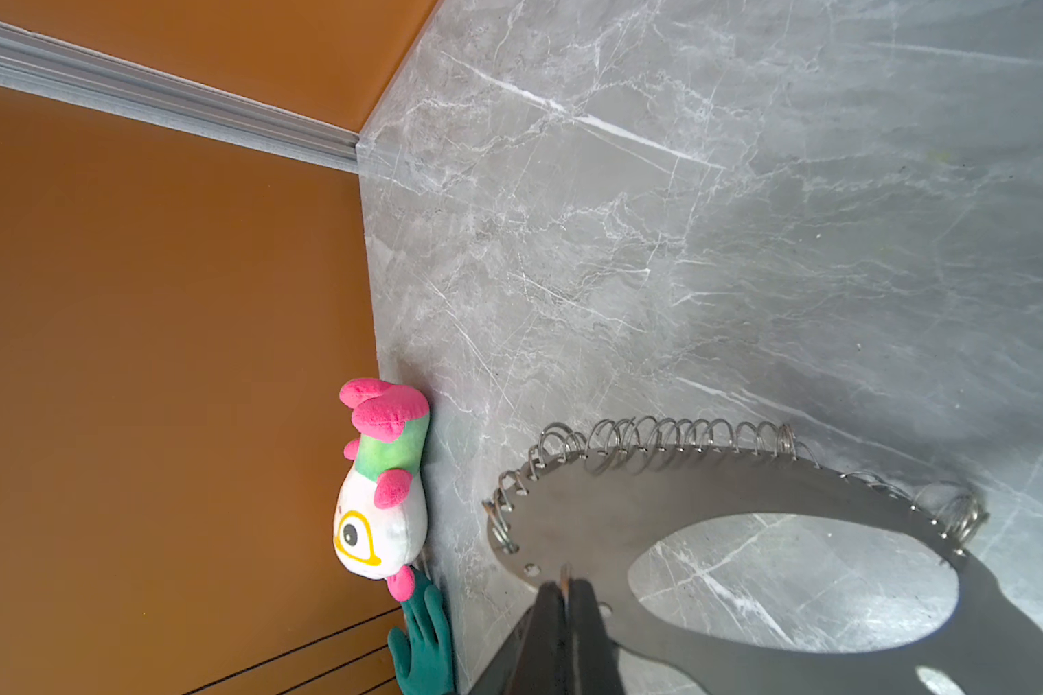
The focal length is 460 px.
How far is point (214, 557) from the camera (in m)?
0.501
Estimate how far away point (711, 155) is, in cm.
26.3
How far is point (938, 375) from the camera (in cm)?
18.9
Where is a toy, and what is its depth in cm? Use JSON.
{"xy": [382, 496], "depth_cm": 44.1}
